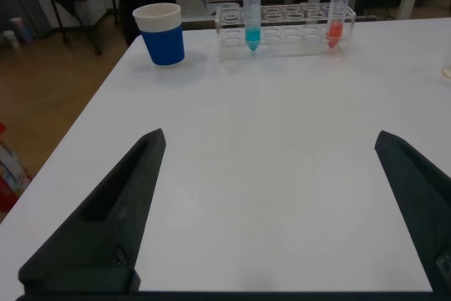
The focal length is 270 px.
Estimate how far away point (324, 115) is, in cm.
37.0
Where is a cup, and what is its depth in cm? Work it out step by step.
Position in the image: (158, 17)
Opposite edges: (143, 36), (181, 33)
Apparent span = sqrt((181 - 143)^2 + (36 - 33)^2) = 38 px
Real span ≈ 6.2 cm
Distance from the camera = focal length * real span / apparent span = 270 * 6.2 / 38 = 44.1 cm
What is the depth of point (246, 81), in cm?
44.3
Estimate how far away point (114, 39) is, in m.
2.52
